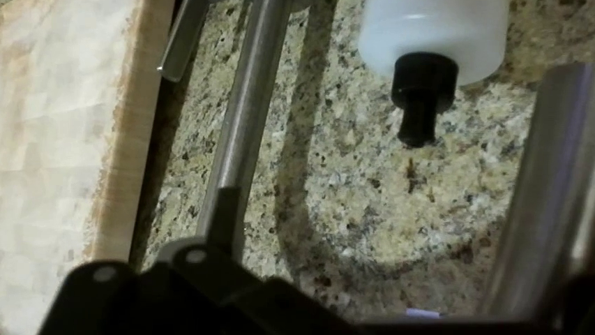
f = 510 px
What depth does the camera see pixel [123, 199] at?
Its depth is about 15.2in.

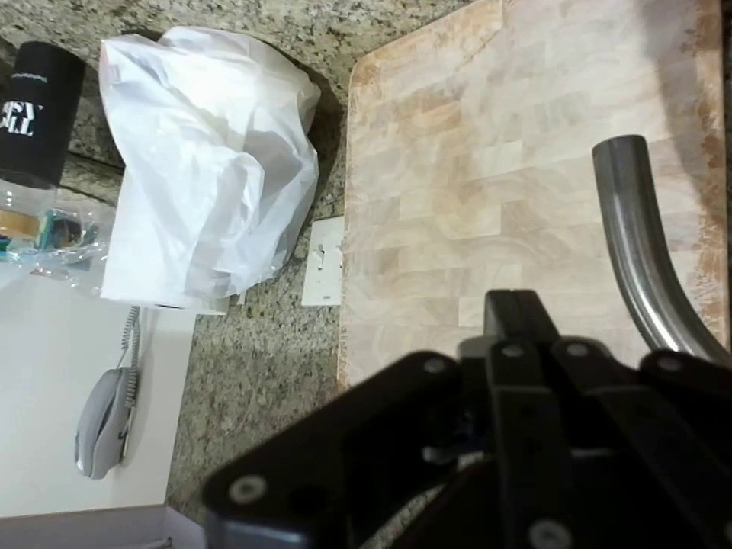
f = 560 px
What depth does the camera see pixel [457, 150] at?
Its depth is about 19.5in.

